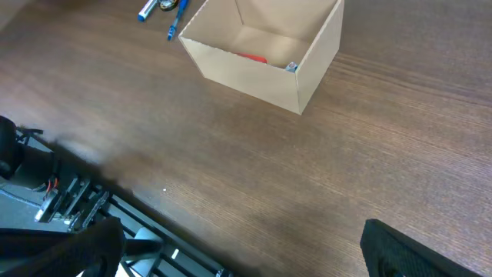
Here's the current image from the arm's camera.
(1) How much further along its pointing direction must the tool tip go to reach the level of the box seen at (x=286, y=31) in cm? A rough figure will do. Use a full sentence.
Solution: The remaining forward travel before the fingers are even with the box is 40 centimetres.
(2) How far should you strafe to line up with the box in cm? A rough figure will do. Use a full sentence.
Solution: Seen from the wrist camera, the box is offset from the fingertips by 7 centimetres right.
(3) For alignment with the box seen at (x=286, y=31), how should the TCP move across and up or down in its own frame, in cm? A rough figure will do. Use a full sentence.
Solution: In the gripper frame, pointing the fingers straight at the box seen at (x=286, y=31) calls for a shift of 7 centimetres right and 6 centimetres up.
